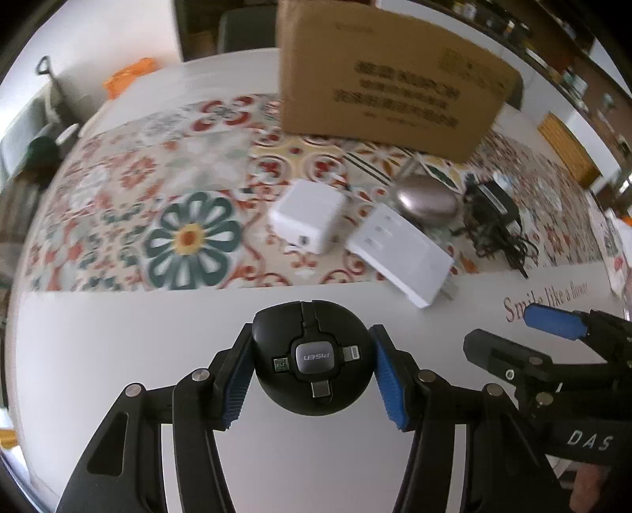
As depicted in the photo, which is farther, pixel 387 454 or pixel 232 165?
pixel 232 165

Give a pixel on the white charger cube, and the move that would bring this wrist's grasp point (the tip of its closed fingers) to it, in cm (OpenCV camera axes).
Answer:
(308,215), offset (-0.3, -7.0, 2.7)

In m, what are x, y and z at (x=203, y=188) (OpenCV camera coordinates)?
(-0.101, -0.073, 0.199)

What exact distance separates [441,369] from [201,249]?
8.01 inches

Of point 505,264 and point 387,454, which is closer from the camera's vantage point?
point 387,454

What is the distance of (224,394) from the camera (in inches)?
2.61

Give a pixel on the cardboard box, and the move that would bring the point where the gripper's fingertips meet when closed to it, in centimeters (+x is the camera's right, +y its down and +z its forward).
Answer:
(387,83), offset (6.6, -19.9, 3.1)

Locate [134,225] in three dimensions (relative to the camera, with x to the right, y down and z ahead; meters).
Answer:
(-0.168, -0.040, 0.179)

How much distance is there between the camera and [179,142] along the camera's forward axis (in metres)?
0.23

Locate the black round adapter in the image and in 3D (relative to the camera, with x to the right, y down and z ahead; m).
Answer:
[312, 361], at (0.000, 0.036, 0.090)

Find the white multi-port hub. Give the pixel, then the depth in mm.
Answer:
(403,257), 166 mm

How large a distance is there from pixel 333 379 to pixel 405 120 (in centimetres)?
23.6

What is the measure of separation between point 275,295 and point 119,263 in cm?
14.6

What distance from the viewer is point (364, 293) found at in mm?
170

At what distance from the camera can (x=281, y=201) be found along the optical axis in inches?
6.38

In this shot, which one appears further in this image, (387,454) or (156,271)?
(156,271)

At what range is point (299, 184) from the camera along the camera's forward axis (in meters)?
0.17

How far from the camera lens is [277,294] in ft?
0.54

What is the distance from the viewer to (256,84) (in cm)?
29.5

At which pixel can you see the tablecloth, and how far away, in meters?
[119, 336], 0.139 meters

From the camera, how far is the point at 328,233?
0.16m
